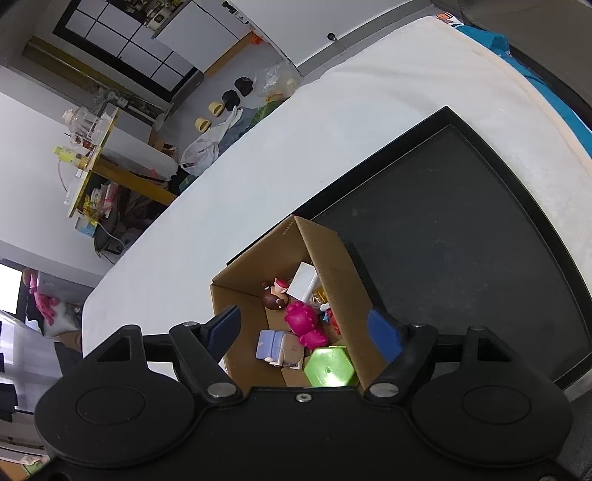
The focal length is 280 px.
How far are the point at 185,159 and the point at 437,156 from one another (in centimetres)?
143.4

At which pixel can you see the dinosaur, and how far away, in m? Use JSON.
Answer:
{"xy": [305, 326], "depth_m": 0.285}

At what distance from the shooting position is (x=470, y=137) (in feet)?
0.862

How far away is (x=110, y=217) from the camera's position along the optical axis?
47.23 inches

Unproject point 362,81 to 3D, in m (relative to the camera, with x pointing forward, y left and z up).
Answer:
(0.402, -0.096, 0.281)

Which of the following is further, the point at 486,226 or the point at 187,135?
the point at 187,135

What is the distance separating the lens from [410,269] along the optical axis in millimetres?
280

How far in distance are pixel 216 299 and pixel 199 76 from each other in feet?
8.826

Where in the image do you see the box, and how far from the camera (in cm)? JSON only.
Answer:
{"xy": [333, 266], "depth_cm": 25.0}

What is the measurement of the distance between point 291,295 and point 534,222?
11.28 inches

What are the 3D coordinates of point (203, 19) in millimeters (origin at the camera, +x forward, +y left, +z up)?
(1519, 814, 1807)

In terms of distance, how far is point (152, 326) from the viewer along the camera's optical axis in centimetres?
55.3

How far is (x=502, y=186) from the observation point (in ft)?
0.790

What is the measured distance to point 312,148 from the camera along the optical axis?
0.421 m

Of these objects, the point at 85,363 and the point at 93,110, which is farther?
the point at 93,110

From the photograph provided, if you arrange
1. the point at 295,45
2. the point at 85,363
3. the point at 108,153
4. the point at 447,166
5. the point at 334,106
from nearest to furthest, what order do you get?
1. the point at 85,363
2. the point at 447,166
3. the point at 334,106
4. the point at 295,45
5. the point at 108,153

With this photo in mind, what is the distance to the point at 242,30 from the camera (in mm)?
1721

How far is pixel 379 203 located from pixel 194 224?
0.399 m

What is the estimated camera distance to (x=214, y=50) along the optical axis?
181.3cm

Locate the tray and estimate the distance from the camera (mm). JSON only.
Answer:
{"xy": [444, 241], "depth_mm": 267}
